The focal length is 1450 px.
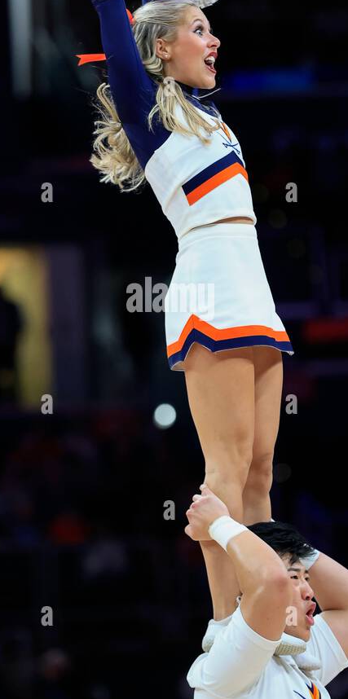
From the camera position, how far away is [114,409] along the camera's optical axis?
10534mm

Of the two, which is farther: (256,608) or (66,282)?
(66,282)

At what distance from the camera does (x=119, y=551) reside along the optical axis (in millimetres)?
8971

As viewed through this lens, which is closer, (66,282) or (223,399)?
(223,399)

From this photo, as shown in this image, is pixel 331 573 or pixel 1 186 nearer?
pixel 331 573

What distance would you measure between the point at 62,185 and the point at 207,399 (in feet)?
22.1

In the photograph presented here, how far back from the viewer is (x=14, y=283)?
1298 cm

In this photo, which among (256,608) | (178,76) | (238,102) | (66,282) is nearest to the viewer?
(256,608)

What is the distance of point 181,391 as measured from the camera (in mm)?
10191

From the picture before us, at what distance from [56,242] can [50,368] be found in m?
1.17

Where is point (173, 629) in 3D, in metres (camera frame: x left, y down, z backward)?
(0.00, 1.68, -8.73)

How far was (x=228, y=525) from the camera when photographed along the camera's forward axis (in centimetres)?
357

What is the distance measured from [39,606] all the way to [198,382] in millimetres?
5127

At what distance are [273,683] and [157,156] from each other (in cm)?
144

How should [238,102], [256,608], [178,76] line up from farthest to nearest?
[238,102] > [178,76] > [256,608]

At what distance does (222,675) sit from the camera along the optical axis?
3.57m

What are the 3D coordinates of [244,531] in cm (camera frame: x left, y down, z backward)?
(-17, 45, -355)

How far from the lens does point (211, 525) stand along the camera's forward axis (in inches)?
142

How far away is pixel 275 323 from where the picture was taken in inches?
156

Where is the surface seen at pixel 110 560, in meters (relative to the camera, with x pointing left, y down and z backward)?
(0.39, 1.30, -8.96)

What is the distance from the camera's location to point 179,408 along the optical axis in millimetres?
10160

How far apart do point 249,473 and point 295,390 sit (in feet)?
19.2

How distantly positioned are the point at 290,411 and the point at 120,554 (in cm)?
399
